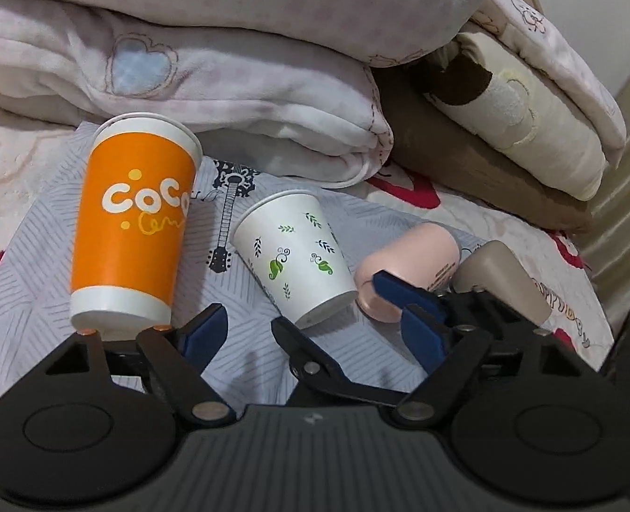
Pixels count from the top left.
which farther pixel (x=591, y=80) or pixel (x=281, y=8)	Pixel (x=591, y=80).
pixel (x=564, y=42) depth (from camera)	39.2 cm.
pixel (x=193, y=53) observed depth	25.7 cm.
